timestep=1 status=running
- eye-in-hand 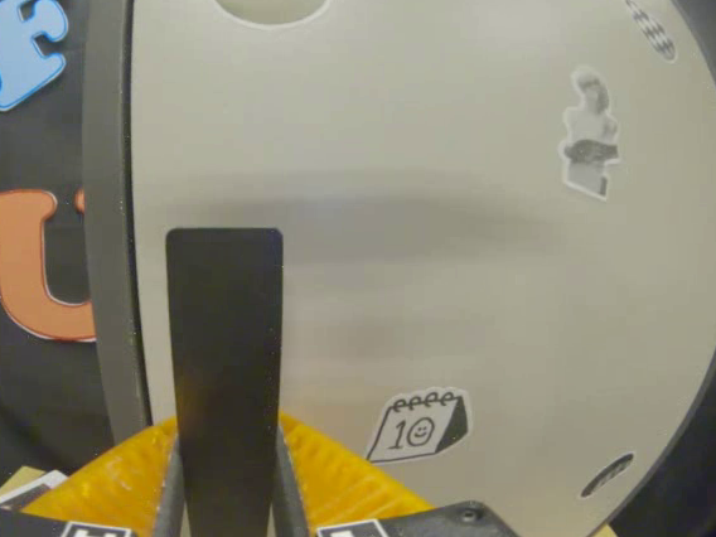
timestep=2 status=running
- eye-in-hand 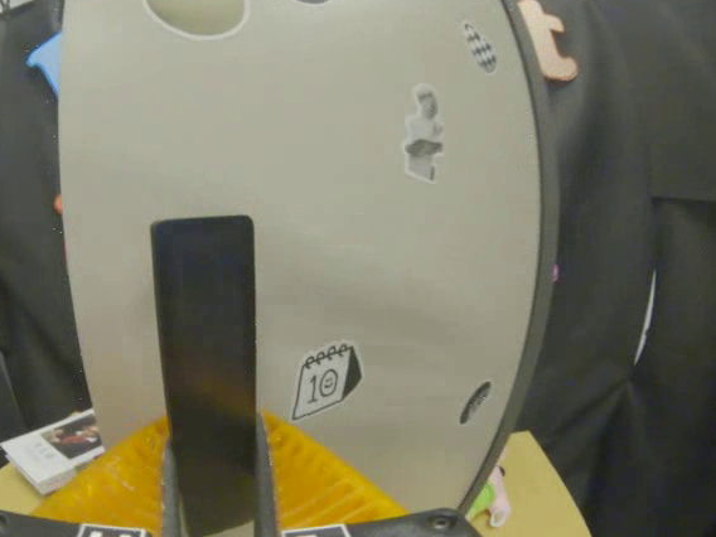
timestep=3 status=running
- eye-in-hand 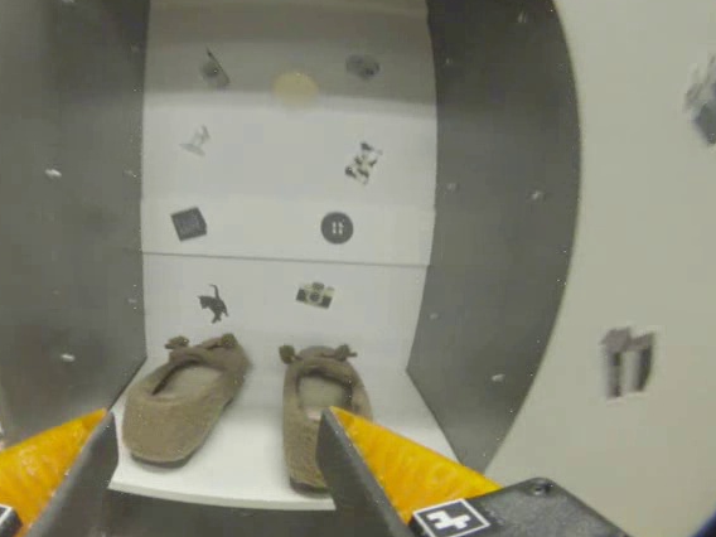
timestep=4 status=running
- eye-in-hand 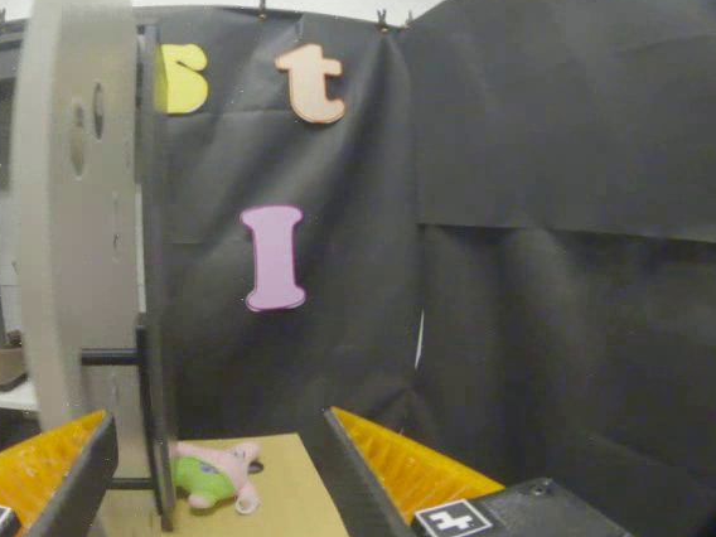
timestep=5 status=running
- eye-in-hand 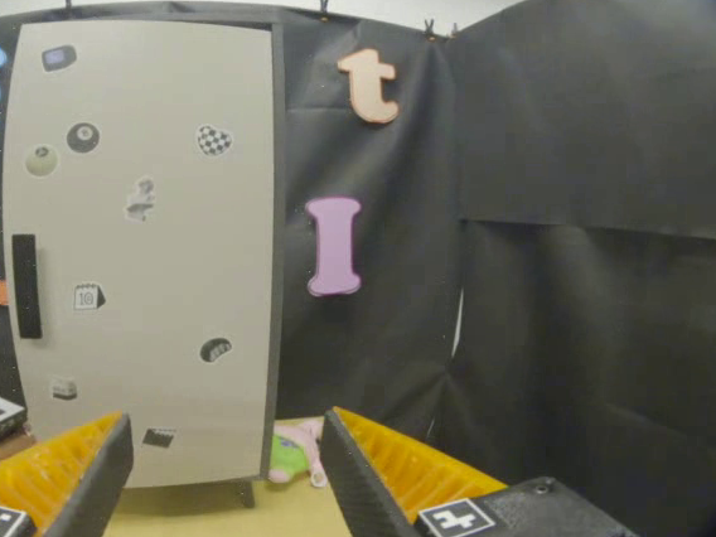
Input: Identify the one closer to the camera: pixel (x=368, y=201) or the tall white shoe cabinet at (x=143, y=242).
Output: the tall white shoe cabinet at (x=143, y=242)
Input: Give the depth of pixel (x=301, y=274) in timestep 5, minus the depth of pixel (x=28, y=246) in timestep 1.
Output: 65.8 cm
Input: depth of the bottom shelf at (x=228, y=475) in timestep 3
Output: 29.3 cm
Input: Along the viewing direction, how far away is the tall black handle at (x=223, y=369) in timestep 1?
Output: 10.1 cm
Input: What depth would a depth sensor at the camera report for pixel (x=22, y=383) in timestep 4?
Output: 48.6 cm
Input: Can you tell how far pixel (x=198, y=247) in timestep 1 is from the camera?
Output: 9.8 cm
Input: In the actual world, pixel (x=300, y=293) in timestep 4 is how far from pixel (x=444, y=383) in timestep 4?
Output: 55.0 cm
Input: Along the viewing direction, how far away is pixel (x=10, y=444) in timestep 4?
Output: 51.6 cm
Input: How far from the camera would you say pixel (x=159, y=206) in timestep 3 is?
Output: 44.2 cm
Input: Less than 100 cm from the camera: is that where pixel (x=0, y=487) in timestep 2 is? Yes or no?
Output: yes
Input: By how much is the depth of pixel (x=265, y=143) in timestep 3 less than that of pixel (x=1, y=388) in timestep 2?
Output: 33.0 cm
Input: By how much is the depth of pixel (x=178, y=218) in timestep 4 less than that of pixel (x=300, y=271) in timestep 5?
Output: 20.6 cm
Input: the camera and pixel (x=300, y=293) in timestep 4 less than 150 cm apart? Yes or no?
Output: yes
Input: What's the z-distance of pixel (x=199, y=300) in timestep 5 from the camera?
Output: 53.9 cm
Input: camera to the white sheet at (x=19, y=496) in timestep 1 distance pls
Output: 37.5 cm
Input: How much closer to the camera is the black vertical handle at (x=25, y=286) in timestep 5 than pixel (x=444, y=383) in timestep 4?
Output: 80.6 cm
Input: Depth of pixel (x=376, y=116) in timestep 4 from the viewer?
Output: 124.7 cm
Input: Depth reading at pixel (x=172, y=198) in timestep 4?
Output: 98.3 cm
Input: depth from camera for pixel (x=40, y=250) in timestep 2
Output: 79.8 cm
